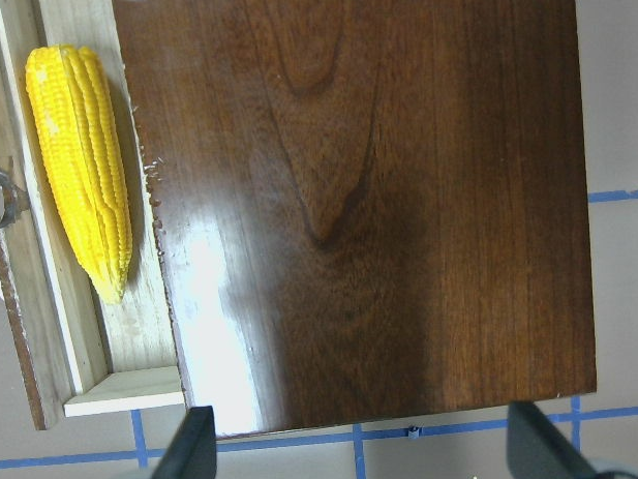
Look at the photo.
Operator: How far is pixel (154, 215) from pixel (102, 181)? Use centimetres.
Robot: That's roughly 8.0 cm.
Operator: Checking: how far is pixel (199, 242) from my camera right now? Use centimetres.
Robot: Its depth is about 28.3 cm.
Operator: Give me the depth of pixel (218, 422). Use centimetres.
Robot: That's 29.8 cm.
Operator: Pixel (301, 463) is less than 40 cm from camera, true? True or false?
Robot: False
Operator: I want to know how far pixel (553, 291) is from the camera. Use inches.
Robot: It's 11.2 in away.
